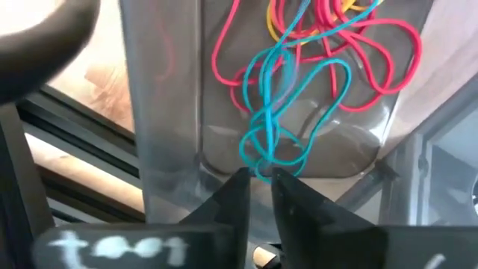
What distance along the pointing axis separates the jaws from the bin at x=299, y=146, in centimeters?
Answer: approx. 5.1 cm
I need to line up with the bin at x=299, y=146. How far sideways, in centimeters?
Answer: right 2.8 cm
